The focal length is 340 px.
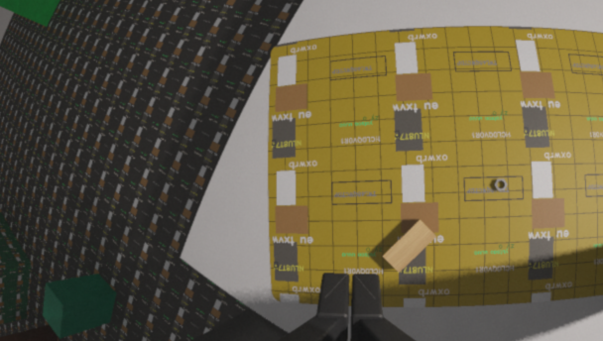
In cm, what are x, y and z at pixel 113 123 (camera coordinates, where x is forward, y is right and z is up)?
(167.4, -102.2, 26.4)

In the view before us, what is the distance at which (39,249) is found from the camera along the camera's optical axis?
1.903 m

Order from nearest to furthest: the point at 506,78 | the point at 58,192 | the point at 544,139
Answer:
the point at 544,139 → the point at 506,78 → the point at 58,192

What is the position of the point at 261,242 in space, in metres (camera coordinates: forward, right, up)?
(0.420, -0.051, -0.088)

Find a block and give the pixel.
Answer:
(410, 246)

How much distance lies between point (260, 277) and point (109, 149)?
1611mm

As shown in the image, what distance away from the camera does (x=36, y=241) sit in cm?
192.4

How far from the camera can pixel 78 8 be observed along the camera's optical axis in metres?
2.014

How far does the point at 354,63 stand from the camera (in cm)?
40.2

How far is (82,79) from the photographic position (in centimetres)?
184.4

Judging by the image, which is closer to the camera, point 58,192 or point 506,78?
point 506,78

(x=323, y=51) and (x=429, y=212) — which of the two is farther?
(x=323, y=51)

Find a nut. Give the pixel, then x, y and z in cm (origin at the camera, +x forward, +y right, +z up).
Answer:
[503,181], at (32.6, 21.6, -1.0)

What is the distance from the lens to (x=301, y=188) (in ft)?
1.339

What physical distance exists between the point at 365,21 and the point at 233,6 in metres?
1.285

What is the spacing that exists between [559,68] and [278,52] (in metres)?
0.357

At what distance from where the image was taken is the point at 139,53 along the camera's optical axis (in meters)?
1.665

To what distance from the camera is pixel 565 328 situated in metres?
0.282

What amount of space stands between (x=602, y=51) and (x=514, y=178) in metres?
0.218
